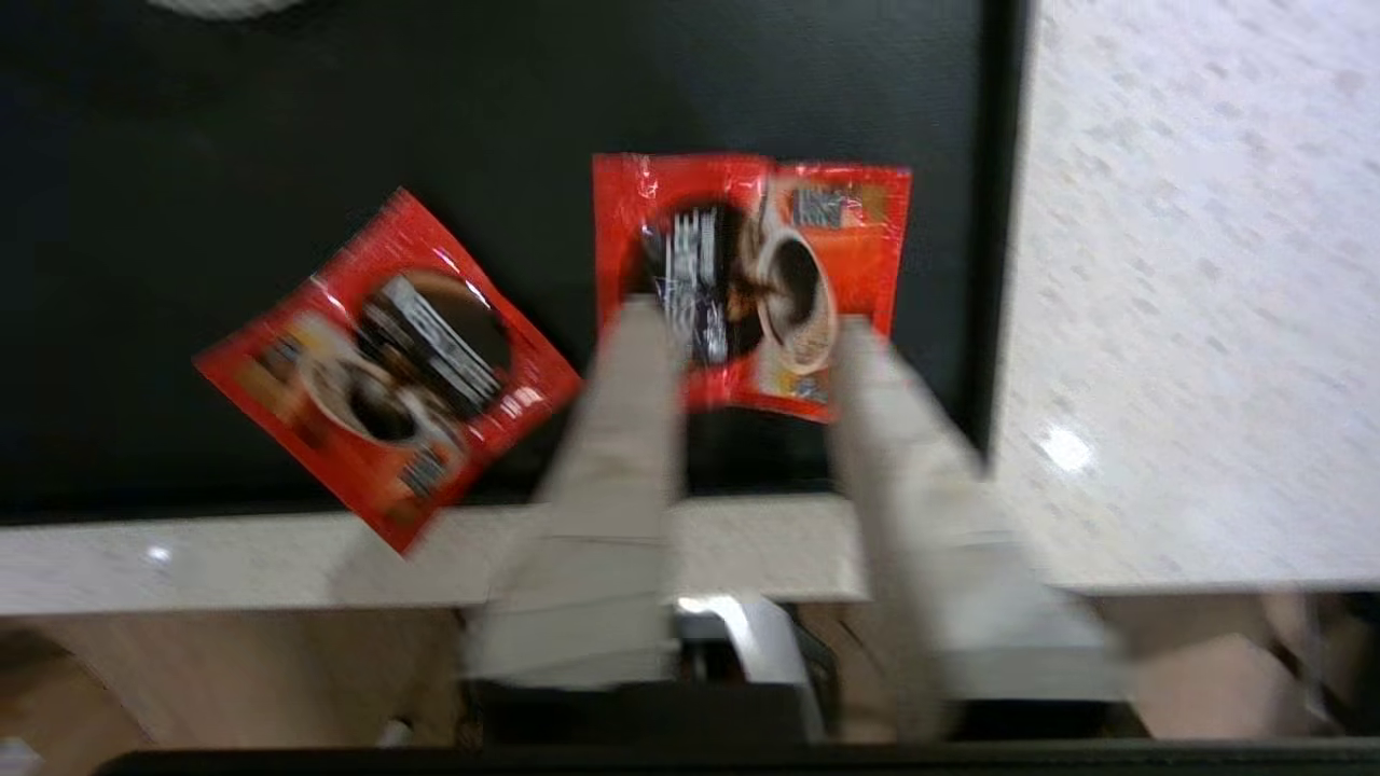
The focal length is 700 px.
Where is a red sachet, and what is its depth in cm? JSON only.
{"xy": [395, 373], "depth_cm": 17.1}
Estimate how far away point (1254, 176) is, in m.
0.157
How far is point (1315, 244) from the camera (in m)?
0.161
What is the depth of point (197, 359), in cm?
19.4
